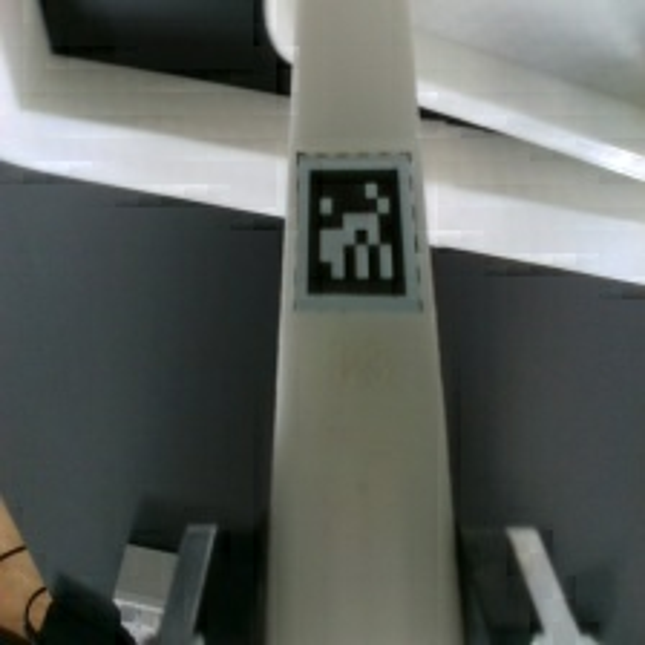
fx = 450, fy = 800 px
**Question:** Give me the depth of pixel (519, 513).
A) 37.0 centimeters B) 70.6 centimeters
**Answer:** A

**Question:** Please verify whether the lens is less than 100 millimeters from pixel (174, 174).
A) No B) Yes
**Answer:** A

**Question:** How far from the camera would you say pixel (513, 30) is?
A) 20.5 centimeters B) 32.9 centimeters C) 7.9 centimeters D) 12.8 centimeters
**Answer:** A

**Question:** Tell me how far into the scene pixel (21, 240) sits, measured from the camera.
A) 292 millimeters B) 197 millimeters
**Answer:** A

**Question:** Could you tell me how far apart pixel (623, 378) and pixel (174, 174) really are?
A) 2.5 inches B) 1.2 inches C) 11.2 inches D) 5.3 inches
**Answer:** C

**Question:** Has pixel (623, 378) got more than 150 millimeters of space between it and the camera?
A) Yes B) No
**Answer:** A

